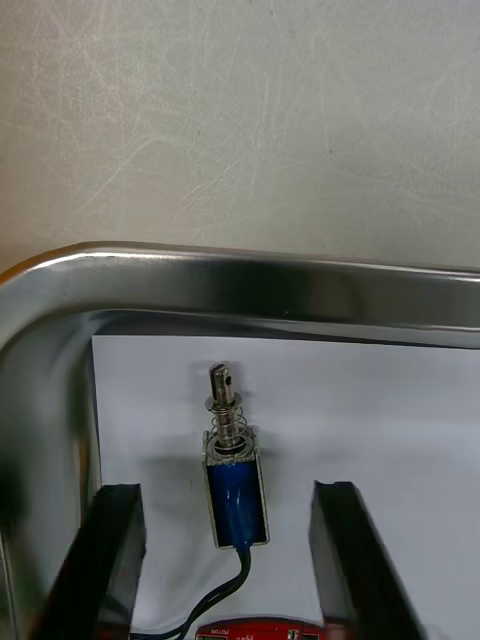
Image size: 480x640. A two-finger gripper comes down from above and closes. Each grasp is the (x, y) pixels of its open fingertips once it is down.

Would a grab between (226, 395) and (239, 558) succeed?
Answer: No

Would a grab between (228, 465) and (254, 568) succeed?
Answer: No

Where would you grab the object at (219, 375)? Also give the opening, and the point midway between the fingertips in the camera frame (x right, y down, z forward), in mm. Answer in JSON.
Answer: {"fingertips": [[169, 491], [301, 475]], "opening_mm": 38, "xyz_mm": [1, 50, 113]}

